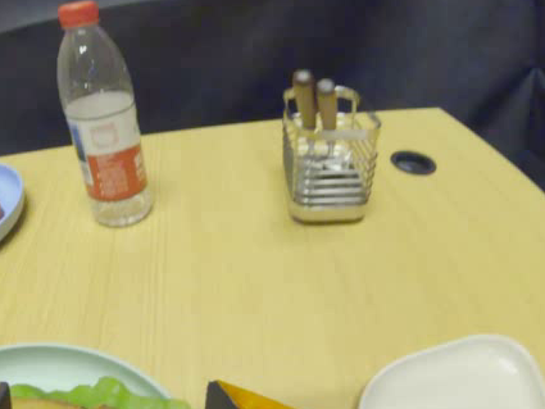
- distance from the utensil holder near x=331, y=169 to the bottle near x=103, y=118 (centimeters): 20.8
- spatial distance the wooden table near x=253, y=278 to the surface at x=154, y=286 (centimeters): 8.1
- shallower of the bottle near x=103, y=118 and the utensil holder near x=331, y=169: bottle
- distance the surface at x=366, y=123 to the surface at x=360, y=126 (centimeters): 0.6
- est. distance the surface at x=287, y=385 to the surface at x=37, y=114 (centimeters): 62.1
- the surface at x=37, y=114 camera depth (centimeters): 60.0
- the wooden table near x=253, y=278 camera depth (centimeters): 33.3
